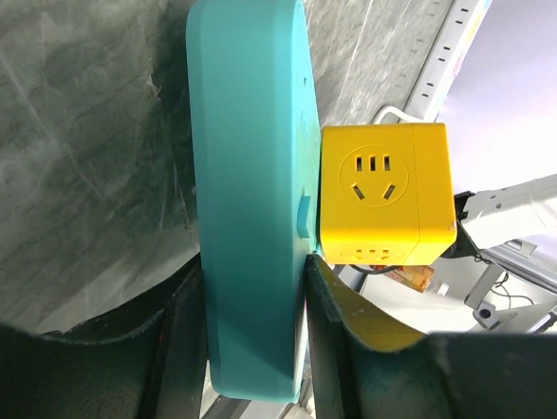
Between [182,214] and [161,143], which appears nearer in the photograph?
[161,143]

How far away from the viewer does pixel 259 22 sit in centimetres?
9.4

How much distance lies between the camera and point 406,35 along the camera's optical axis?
32.6 centimetres

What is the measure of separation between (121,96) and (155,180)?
0.120 ft

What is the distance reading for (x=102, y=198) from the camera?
121mm

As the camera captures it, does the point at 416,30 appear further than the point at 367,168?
Yes

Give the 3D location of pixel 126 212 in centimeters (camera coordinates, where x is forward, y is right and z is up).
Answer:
(13.3, -5.5, -0.1)

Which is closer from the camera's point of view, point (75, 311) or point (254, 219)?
point (254, 219)

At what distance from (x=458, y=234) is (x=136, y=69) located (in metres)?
0.46

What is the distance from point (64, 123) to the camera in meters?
0.10

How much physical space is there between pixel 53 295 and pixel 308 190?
0.307 ft

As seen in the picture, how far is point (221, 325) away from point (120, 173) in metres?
0.06

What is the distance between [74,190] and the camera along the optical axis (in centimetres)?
11.0

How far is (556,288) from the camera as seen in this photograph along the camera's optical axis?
0.75m

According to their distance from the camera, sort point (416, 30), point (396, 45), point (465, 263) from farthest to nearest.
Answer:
point (465, 263) → point (416, 30) → point (396, 45)

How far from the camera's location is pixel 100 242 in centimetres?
12.9

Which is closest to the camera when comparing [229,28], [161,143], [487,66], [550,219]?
[229,28]

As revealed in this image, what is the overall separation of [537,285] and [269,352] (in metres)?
0.87

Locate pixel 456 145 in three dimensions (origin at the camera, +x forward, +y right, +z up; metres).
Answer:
(0.759, 0.365, 0.130)

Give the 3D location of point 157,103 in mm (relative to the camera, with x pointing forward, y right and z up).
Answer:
(123, -40, 35)

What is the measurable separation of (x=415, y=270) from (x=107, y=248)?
826mm

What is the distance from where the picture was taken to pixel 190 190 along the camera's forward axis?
0.525 feet

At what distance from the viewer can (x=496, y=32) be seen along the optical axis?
0.59 metres
